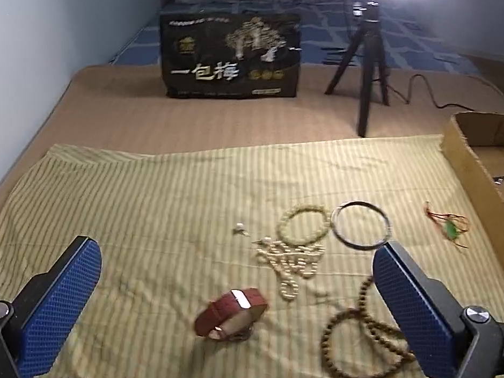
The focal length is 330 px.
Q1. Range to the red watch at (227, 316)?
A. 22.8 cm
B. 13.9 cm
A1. A

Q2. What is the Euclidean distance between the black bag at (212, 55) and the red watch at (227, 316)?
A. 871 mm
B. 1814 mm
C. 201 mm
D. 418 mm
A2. D

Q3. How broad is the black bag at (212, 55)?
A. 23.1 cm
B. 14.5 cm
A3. B

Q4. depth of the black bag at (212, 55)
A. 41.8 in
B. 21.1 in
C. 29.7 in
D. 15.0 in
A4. B

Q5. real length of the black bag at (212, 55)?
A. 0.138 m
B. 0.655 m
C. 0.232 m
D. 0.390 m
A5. C

